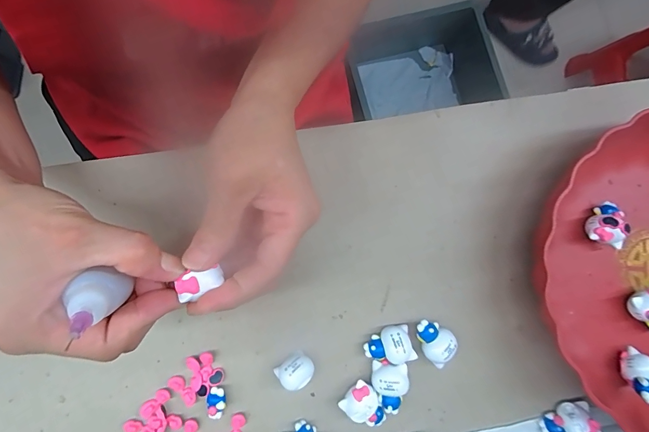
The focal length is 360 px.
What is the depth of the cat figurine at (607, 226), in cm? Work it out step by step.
Edges: (588, 216), (628, 236)
Physical size ~ 3.5 cm
Size in pixels = sqrt((628 - 588)**2 + (236 - 216)**2) = 45 px
Distance = focal length * physical size / size in pixels = 360 * 3.5 / 45 = 28.0 cm
